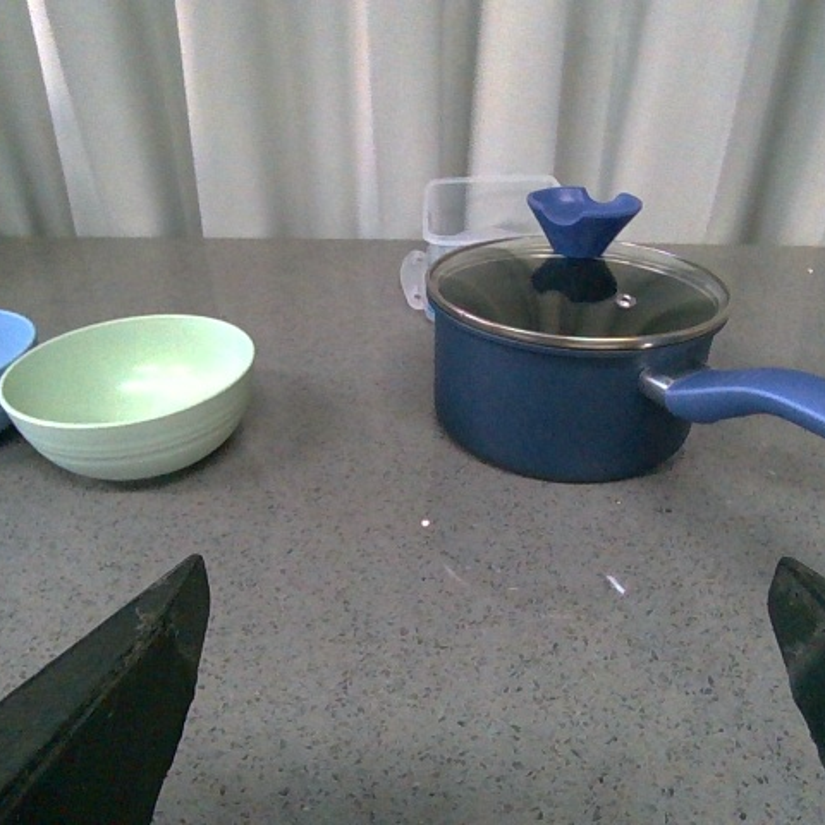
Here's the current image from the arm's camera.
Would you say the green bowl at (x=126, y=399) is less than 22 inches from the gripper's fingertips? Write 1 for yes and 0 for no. 1
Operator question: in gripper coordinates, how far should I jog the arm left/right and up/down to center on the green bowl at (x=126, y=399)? left: 7.7 inches, down: 5.4 inches
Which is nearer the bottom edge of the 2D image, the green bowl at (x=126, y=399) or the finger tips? the finger tips
